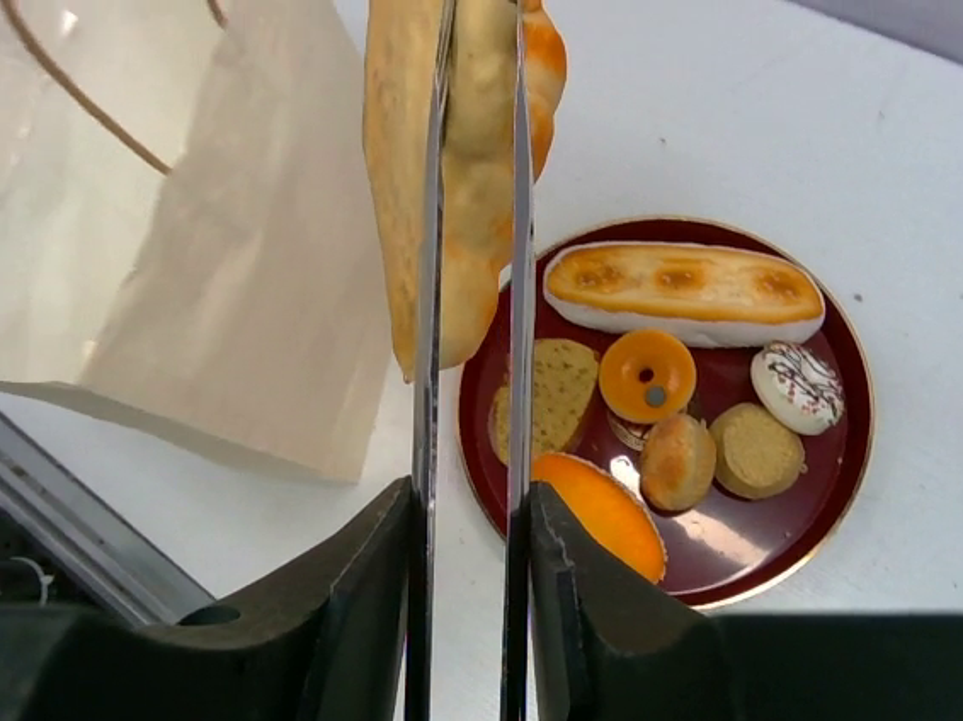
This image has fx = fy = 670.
**Question:** Which side of the donut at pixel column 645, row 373 do I nudge, left or right, so it ends up farther from the middle of the image?
**Answer:** Left

**Question:** With x growing to the right, is centre_x minus the bag at pixel column 199, row 306's x greater than zero?
**Answer:** Yes

